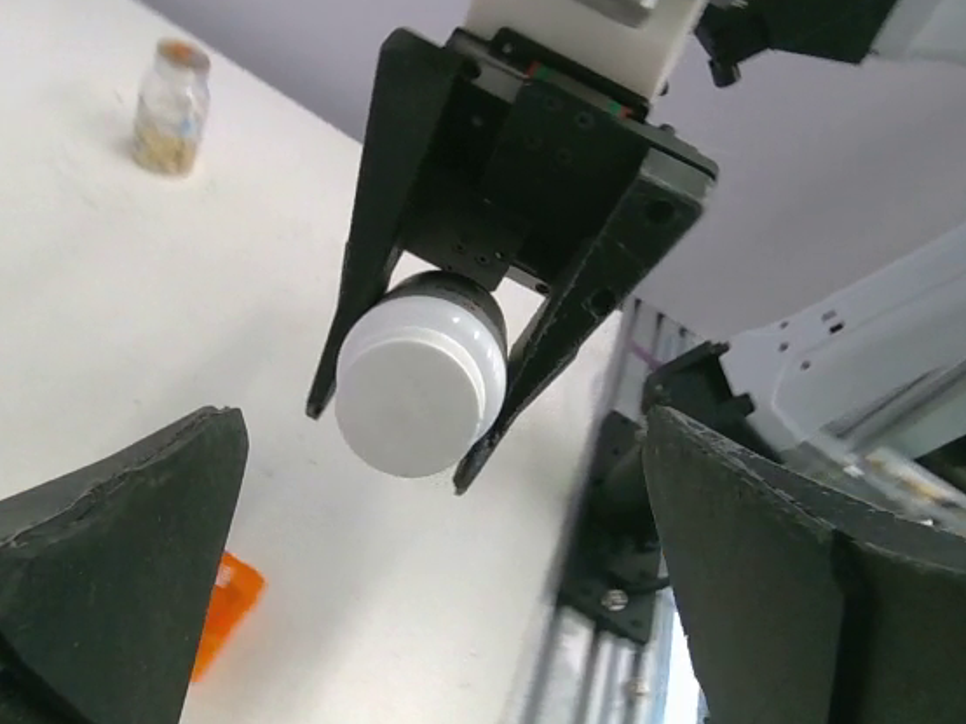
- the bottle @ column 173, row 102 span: 0.10 m.
